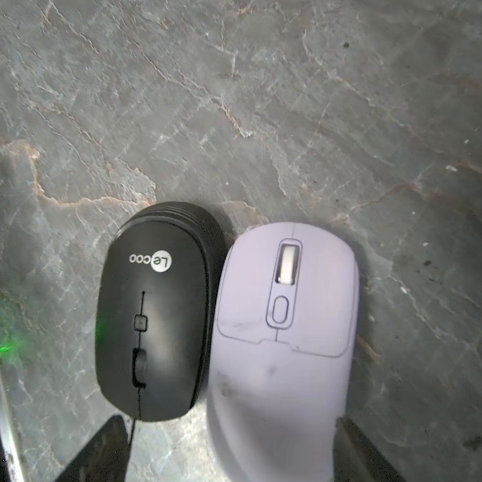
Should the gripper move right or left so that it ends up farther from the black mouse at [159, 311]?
right
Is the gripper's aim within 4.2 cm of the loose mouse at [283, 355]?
yes
